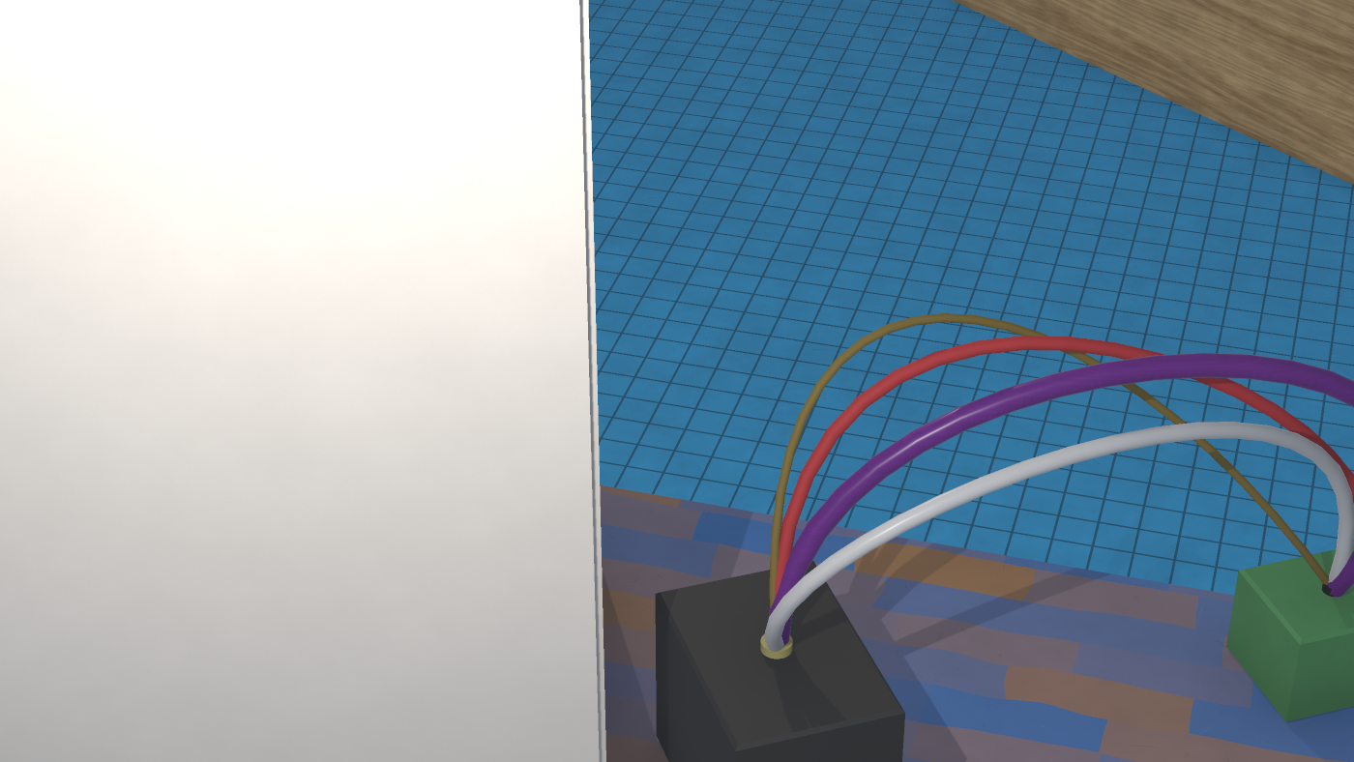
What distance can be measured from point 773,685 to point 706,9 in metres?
3.020

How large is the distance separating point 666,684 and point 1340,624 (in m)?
0.368

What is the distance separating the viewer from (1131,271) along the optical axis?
344.8 centimetres

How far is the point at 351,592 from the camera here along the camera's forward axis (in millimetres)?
1092

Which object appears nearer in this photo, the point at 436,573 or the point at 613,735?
the point at 436,573

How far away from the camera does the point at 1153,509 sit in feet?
9.811

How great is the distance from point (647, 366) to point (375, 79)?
90.57 inches

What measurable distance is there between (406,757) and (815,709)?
20.7cm

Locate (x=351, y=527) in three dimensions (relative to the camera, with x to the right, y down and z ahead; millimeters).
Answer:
(-141, 64, 1072)

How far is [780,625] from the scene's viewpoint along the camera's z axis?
1.215 meters

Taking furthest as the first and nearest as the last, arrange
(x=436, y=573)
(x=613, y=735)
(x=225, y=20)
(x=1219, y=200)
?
(x=1219, y=200) > (x=613, y=735) > (x=436, y=573) > (x=225, y=20)

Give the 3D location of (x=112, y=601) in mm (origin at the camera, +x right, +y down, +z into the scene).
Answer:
(-248, 97, 1086)

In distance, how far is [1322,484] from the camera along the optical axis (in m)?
3.031

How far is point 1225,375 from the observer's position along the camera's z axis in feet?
3.982

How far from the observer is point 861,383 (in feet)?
10.555

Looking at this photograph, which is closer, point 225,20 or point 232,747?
point 225,20

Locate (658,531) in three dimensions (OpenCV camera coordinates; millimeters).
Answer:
(-12, 92, 1508)

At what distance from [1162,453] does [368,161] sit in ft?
7.359

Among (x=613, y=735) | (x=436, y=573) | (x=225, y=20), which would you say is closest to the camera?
(x=225, y=20)

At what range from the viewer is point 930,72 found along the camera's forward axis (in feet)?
12.983

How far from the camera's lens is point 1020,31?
407.8 cm

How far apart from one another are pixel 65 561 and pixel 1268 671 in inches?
26.33

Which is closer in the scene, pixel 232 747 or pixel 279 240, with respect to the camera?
pixel 279 240
